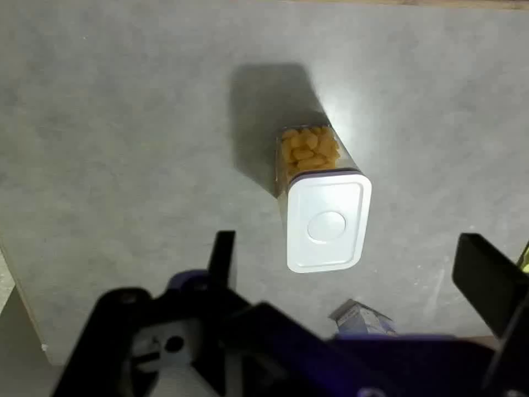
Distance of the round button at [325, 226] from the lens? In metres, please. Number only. 0.528
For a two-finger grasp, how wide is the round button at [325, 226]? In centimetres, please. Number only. 5.1
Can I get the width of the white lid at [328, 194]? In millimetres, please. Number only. 106
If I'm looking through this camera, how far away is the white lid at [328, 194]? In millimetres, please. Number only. 499
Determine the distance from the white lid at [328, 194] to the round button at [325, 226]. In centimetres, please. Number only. 5.0
